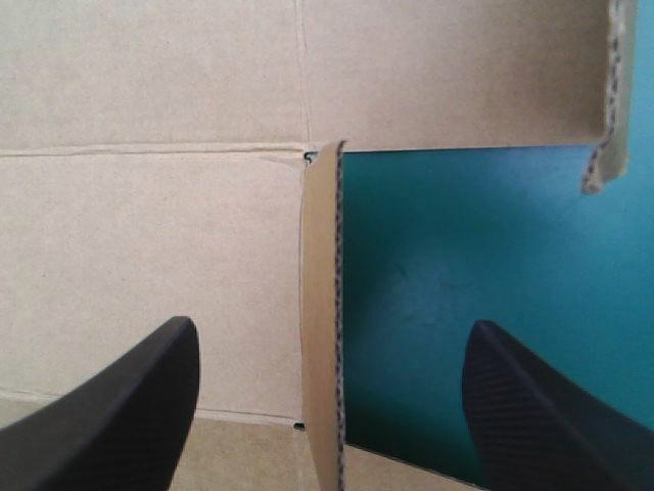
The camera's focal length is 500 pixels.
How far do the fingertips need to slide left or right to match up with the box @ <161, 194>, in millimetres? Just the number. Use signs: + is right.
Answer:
-67
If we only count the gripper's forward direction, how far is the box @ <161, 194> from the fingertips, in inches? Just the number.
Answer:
3.5
